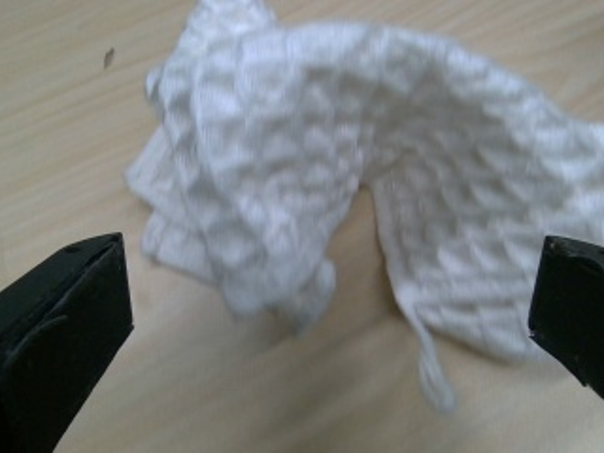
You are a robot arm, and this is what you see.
The crumpled cloth near <365, 178> and the surface at <380, 267> sit about 3.5 cm from each other.
Ranking the crumpled cloth near <365, 178> and the surface at <119, 285> by depth, the farther comes out as the crumpled cloth near <365, 178>.
Looking through the camera, the surface at <399, 297> is about 15.0 cm away.
Between the surface at <493, 335> and the surface at <119, 285>, the distance is 11.6 cm.
Between the surface at <493, 335> and the surface at <42, 255>, the one more in the foreground is the surface at <493, 335>.
